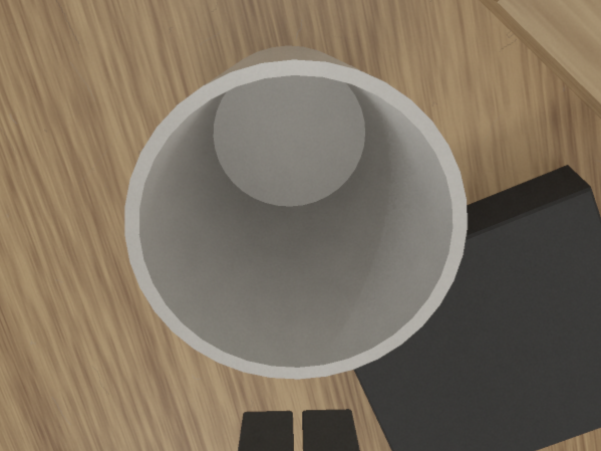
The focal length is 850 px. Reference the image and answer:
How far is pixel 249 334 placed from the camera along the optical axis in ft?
0.65

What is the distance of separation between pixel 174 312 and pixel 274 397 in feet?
0.36

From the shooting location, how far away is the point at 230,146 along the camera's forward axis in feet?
0.81

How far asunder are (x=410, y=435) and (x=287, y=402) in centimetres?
4.4

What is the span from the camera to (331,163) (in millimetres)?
250

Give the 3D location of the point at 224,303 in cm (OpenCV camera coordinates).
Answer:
(-1.8, 1.9, 20.2)

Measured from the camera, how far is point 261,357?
7.54 inches

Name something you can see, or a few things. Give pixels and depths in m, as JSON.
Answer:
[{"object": "cup", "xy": [295, 217], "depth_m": 0.249}, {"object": "box", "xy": [517, 337], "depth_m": 0.254}]

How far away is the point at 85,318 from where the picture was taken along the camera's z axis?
10.68 inches

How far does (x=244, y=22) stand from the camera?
239mm

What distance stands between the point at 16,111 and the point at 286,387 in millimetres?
123

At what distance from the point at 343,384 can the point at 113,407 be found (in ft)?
0.25

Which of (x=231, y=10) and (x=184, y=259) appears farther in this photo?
(x=231, y=10)

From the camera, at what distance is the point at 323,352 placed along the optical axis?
0.636ft

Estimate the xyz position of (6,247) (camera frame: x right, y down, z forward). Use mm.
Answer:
(-91, 7, 261)

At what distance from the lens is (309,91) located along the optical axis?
0.795 feet
